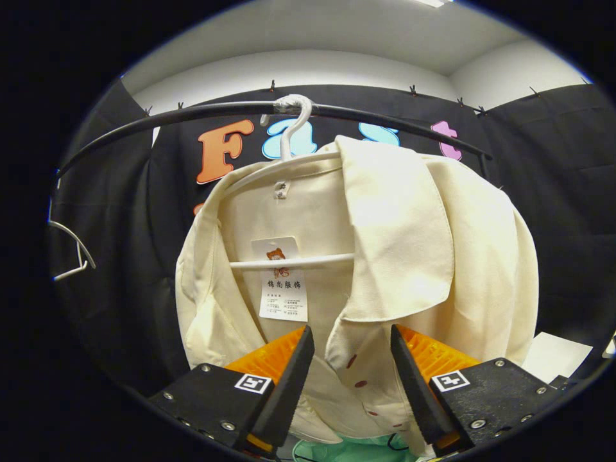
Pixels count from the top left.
Can you tell if point (415, 210) is closer to the camera than point (272, 360)? -> No
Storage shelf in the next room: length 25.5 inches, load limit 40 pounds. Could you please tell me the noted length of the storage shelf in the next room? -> 25.5 inches
Which is further off, point (426, 120) or point (446, 357)? Tell me briefly. -> It's point (426, 120).
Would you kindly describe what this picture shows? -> A fisheye view shows a cream garment on a white hanger hung from a dark rail, with two black and orange gripper fingers in front of it and black curtains with colourful letters behind.
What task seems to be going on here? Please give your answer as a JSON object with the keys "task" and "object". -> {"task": "handling clothing on a hanging rail", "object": "cream garment on a white hanger"}
I'm trying to figure out how much farther back the cream button-front shirt located at (399, 251) is than point (416, 373). Any idea? Tell me briefly. -> 0.046m more distance.
what is distance between the cream button-front shirt located at (399, 251) and point (446, 357)
Tell me briefly. -> About 0.076m apart.
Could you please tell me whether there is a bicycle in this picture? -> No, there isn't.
